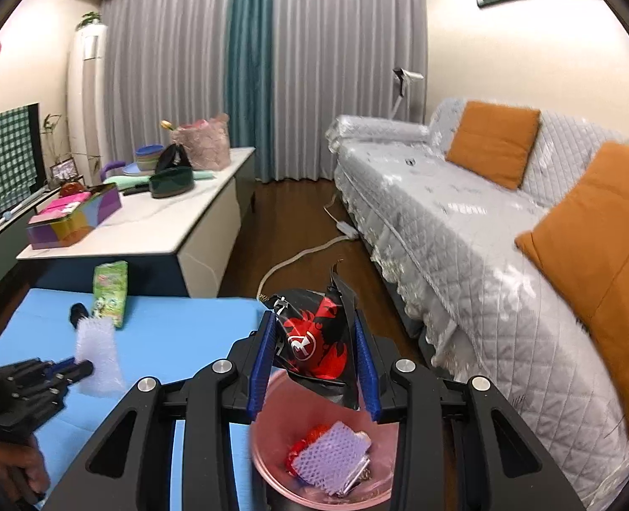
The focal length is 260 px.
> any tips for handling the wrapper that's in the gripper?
Keep a light but steady pinch on it, since it's thin and crinkly, and open the jaws only once it's over the bin.
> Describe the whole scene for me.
A living room with a quilted grey sofa on the right, a white-topped coffee table on the left and grey and teal curtains at the back. In front, a gripper holds a wrapper above a bin with some rubbish in it. A second gripper and part of a hand show at the left edge, by a light blue surface.
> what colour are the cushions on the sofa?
Orange-brown
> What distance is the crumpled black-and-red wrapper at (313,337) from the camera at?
Roughly 10.8cm.
